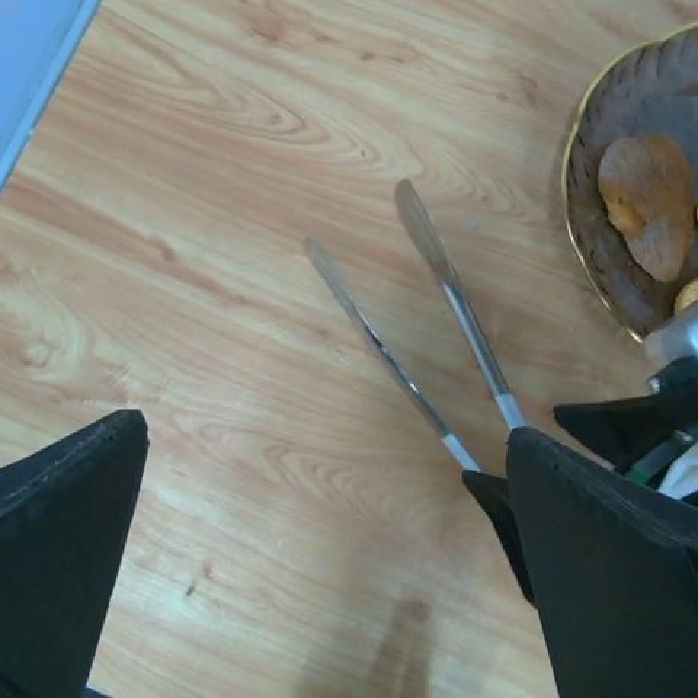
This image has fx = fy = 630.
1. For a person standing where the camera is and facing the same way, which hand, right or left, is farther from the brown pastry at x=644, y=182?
left
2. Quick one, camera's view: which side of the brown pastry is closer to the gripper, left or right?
left
